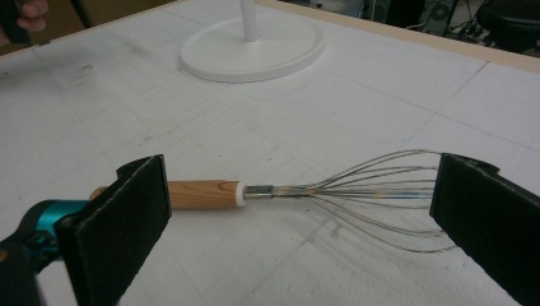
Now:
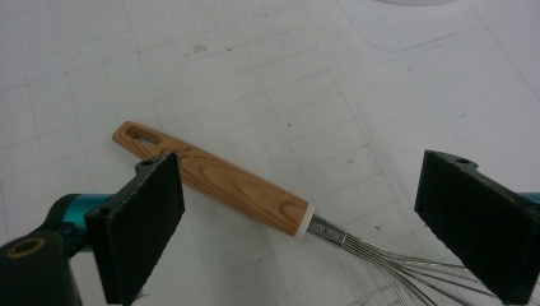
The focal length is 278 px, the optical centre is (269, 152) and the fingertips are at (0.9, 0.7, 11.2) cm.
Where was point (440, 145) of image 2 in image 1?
[326, 131]
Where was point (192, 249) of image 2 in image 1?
[164, 253]
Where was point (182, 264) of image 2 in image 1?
[158, 267]
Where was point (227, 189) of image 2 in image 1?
[179, 192]
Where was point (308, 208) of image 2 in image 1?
[240, 182]
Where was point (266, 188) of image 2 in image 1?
[207, 181]
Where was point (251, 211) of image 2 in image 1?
[199, 198]
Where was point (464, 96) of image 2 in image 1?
[330, 104]
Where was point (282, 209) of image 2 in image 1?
[220, 187]
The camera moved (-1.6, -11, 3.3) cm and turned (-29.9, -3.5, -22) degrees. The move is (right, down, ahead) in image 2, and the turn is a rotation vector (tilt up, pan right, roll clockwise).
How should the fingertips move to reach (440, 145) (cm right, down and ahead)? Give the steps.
In image 1: (326, 131)
Lens distortion: small
With the camera's turn undone = (326, 131) rotated by (29.9, 3.5, 22) degrees = (392, 0)
Disparity in y = 0 − 145 = -145 px
Pixels from centre = 0 − 152 = -152 px
Depth = (focal length × move down − pixels from centre × move ahead) ÷ disparity = (278 × (-11) − (-152) × 3.3) ÷ (-145) = (-3058 − (-501.6)) ÷ (-145) = -2556.4 ÷ (-145) = 17.6 cm
Right of the camera = (x − centre x) × depth ÷ focal length = (440 − 269) × 17.6 ÷ 278 = 10.8 cm
Down from the camera = (y − centre y) × depth ÷ focal length = (145 − 152) × 17.6 ÷ 278 = -0.4 cm
Offset = (right, down, depth) − fingertips = (10.8, -0.4, 17.6) − (0.9, 0.7, 11.2) = (9.9, -1.1, 6.4) cm
Between the fingers? no
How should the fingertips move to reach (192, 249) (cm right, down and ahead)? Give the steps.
In image 1: (164, 253)
Lens distortion: small
With the camera's turn undone = (164, 253) rotated by (29.9, 3.5, 22) degrees = (183, 64)
Disparity in y = 64 − 249 = -185 px
Pixels from centre = 64 − 152 = -88 px
Depth = (focal length × move down − pixels from centre × move ahead) ÷ disparity = (278 × (-11) − (-88) × 3.3) ÷ (-185) = (-3058 − (-290.4)) ÷ (-185) = -2767.6 ÷ (-185) = 15.0 cm
Right of the camera = (x − centre x) × depth ÷ focal length = (192 − 269) × 15.0 ÷ 278 = -4.2 cm
Down from the camera = (y − centre y) × depth ÷ focal length = (249 − 152) × 15.0 ÷ 278 = 5.2 cm
Offset = (right, down, depth) − fingertips = (-4.2, 5.2, 15.0) − (0.9, 0.7, 11.2) = (-5.1, 4.5, 3.8) cm
Between the fingers? no
